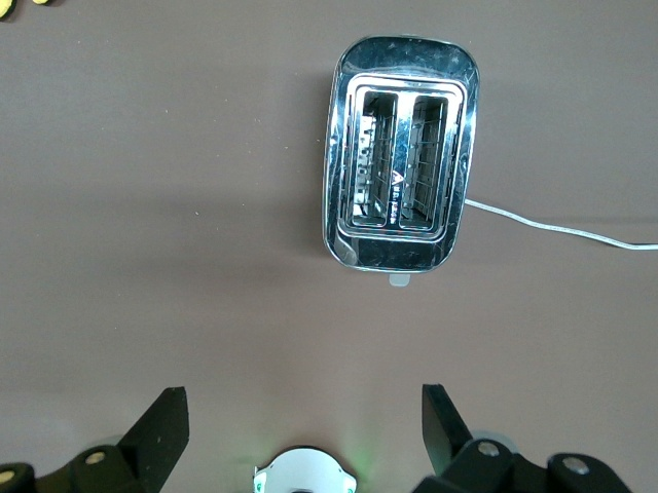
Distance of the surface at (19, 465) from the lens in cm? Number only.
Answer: 10.2
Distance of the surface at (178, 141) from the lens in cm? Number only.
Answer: 58.9
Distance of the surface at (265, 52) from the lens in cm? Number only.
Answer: 55.9
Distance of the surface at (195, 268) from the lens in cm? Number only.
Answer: 63.6
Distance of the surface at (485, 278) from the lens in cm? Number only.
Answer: 63.8
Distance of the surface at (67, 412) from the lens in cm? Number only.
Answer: 70.2
